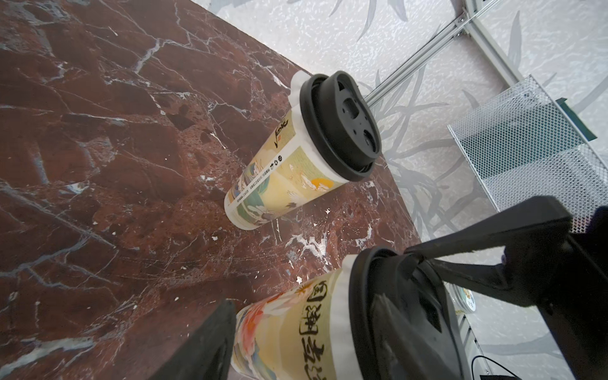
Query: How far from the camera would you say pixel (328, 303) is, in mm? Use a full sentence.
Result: Relative to the camera, pixel (328, 303) sits at a depth of 120 millimeters.
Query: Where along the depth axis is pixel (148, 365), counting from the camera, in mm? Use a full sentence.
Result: Pixel (148, 365) sits 169 millimeters from the camera.
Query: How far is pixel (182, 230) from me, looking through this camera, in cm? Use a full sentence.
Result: Measured from the camera, pixel (182, 230) is 22.4 centimeters away.
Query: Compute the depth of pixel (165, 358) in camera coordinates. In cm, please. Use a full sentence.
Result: The camera is separated from pixel (165, 358) by 17.7 centimeters.
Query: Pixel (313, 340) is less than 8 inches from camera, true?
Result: yes
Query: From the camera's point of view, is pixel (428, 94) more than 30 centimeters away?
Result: yes
